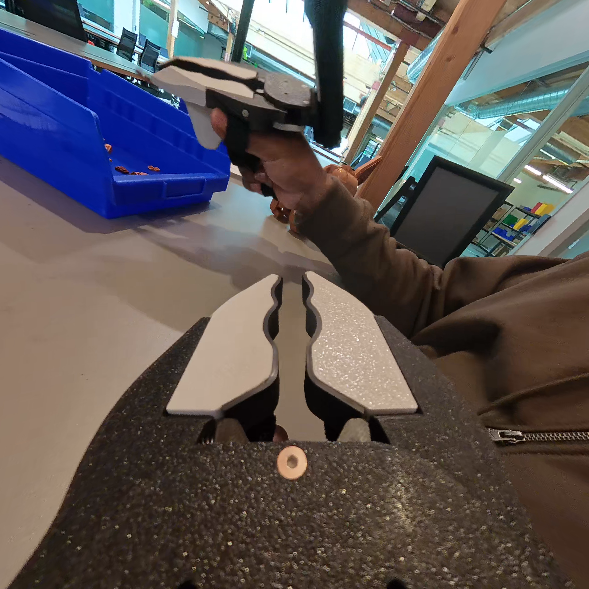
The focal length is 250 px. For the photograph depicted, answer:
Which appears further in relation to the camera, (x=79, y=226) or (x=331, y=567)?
(x=79, y=226)

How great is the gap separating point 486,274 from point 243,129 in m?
0.344

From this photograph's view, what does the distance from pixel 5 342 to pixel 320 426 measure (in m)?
0.206

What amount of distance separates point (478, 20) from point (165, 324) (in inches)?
77.96

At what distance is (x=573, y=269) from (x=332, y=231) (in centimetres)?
25.5

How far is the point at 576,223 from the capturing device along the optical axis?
5.327 ft

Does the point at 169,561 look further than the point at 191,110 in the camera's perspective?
No

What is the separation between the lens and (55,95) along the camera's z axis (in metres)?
0.210

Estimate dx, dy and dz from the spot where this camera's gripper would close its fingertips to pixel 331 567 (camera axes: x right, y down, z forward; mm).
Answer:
(6, 51, -106)

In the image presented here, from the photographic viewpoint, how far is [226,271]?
289 millimetres

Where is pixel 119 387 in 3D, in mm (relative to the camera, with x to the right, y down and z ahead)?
(-107, 57, 151)

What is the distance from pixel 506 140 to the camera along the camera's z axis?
3100mm

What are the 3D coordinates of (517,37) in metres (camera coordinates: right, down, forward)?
(2.953, -3.399, 3.266)

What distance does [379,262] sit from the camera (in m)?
0.328

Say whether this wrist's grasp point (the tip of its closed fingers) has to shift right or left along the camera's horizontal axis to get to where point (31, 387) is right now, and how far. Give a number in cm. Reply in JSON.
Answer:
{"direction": "left", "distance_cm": 14.1}

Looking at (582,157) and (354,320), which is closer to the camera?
(354,320)

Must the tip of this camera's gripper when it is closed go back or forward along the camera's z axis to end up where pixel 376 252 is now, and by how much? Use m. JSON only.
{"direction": "forward", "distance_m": 0.176}

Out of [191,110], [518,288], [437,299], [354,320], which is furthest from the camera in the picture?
[437,299]

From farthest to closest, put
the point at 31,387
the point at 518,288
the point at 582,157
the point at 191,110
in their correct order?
the point at 582,157 → the point at 518,288 → the point at 191,110 → the point at 31,387

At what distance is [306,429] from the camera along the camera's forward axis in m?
0.180

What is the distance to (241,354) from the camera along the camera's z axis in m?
0.079

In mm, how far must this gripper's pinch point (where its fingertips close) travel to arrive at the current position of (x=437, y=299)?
292

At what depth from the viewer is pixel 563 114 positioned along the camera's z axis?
7.076ft

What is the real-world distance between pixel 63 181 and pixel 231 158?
0.589ft

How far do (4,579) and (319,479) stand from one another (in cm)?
13.4

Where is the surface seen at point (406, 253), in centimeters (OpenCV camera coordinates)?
(15.9, -5.8, 35.0)

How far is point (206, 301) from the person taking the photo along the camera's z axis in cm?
23.8
